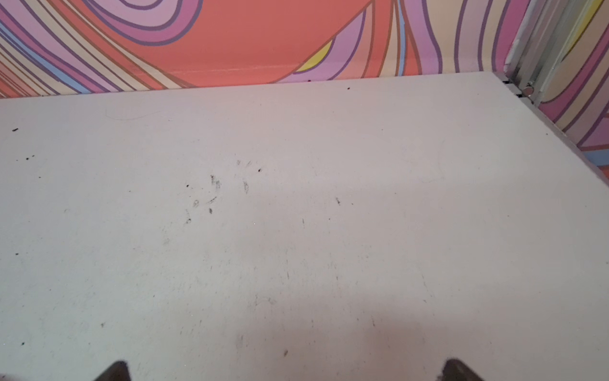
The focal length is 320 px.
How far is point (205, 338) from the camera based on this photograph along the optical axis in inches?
6.86

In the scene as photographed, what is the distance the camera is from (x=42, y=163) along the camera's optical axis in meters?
0.277

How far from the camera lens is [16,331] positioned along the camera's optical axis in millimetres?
174

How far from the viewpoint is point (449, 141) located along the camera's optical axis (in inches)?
11.72

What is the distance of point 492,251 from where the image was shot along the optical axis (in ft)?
0.711

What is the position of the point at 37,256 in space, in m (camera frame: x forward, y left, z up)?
(0.209, 0.185, -0.042)

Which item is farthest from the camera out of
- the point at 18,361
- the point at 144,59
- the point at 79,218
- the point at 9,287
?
the point at 144,59

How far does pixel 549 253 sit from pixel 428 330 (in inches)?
3.94

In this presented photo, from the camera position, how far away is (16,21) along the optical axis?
34.5cm

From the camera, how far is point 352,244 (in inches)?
8.63

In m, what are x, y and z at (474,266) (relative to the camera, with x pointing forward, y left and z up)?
(0.209, -0.104, -0.045)

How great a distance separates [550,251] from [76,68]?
1.643 feet

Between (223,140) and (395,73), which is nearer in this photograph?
(223,140)

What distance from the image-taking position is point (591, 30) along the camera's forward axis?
34.7 centimetres

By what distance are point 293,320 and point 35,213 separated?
215mm

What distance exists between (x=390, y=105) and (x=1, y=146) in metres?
0.387

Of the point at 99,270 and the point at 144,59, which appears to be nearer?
the point at 99,270

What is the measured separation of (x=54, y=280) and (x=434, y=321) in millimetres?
235

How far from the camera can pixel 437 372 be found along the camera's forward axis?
0.166 m

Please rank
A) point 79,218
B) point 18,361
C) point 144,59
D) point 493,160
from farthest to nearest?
point 144,59
point 493,160
point 79,218
point 18,361

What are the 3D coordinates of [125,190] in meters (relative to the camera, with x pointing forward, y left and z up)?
(0.253, 0.147, 0.000)

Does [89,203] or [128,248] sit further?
[89,203]
